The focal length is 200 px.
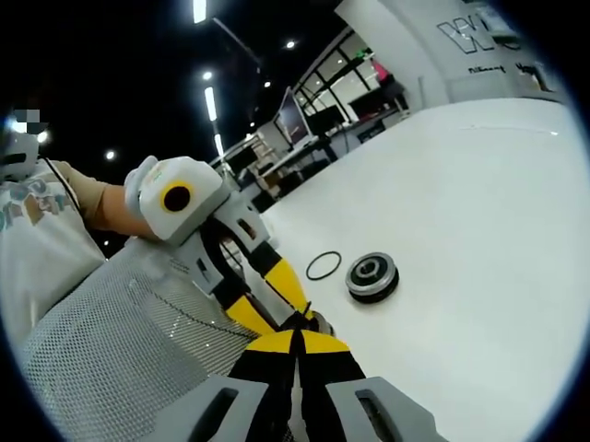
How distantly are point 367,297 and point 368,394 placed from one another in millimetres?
95

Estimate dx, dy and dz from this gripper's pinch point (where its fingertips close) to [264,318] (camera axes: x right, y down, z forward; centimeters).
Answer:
(-2.8, -0.1, 0.4)

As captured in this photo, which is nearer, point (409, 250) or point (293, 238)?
point (409, 250)

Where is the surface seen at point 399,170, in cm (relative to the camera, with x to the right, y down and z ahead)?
(18.0, -11.0, 30.0)

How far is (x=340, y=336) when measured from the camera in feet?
0.42

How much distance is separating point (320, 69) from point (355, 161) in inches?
145.24

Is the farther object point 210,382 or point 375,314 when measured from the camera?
point 375,314

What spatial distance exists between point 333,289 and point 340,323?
1.61 inches

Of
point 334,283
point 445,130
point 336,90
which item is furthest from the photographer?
point 336,90

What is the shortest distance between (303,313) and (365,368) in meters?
0.06

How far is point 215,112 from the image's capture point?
266.9 centimetres

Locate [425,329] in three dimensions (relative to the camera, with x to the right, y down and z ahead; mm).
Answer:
(81, 61, 94)

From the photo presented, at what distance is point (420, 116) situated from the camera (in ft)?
2.01

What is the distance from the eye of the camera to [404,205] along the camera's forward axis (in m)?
0.21

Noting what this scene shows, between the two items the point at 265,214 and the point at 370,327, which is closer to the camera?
the point at 370,327

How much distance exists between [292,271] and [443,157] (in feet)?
1.04

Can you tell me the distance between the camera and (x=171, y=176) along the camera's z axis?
122mm

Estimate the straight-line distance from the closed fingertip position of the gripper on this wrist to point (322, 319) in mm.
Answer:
13

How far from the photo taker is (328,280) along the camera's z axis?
0.19 m

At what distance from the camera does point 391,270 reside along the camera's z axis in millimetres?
131

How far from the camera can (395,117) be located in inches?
67.15

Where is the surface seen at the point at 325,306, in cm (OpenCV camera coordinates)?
(2.5, 6.5, 16.5)

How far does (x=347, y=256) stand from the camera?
20.5 centimetres

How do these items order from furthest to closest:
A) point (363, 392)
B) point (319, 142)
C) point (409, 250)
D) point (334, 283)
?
point (319, 142), point (334, 283), point (409, 250), point (363, 392)

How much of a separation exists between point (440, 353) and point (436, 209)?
153mm

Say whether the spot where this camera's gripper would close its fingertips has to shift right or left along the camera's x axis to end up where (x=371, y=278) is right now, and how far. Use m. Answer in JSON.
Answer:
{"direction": "right", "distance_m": 0.050}

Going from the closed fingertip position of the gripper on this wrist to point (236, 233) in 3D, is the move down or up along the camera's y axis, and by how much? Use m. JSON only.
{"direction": "up", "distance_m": 0.061}
